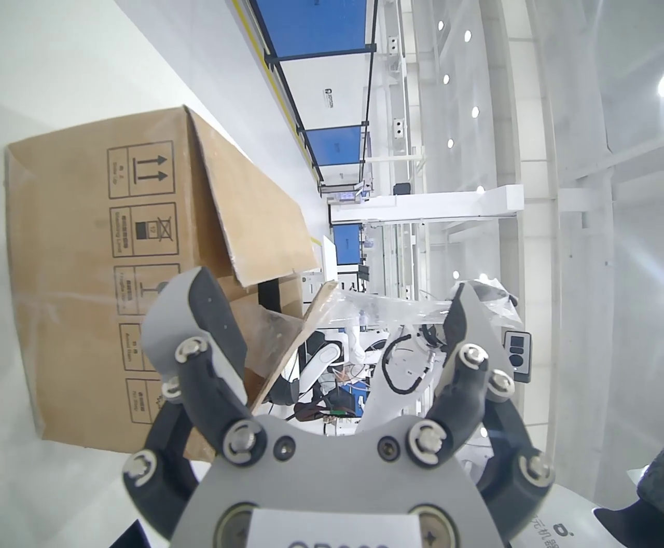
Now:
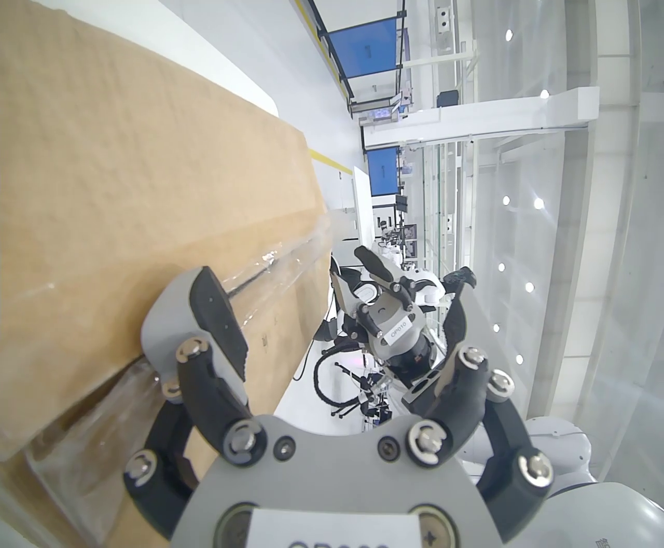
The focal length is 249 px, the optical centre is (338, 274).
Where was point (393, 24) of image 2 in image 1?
[358, 129]
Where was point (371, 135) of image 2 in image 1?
[337, 212]
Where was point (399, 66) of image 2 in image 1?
[362, 161]
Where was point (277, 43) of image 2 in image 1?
[264, 134]
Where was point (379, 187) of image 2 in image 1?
[344, 257]
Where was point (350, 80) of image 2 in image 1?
[321, 167]
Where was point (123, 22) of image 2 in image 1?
hidden
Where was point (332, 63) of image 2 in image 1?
[307, 153]
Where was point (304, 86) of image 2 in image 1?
[282, 168]
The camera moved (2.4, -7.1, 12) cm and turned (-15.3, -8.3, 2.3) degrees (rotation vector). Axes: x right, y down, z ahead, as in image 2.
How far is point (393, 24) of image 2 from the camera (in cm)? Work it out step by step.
Match in image 1: (358, 129)
Lens distortion: too large to triangulate
Depth by eye ≈ 304.4 cm
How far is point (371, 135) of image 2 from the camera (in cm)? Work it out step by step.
Match in image 1: (337, 212)
Lens distortion: small
Without the rotation = (337, 212) rotated by (15.3, 8.3, -2.3) degrees = (371, 133)
Shift in y = 133 − 135 = -2 px, too small to triangulate
Depth by eye ≈ 633.4 cm
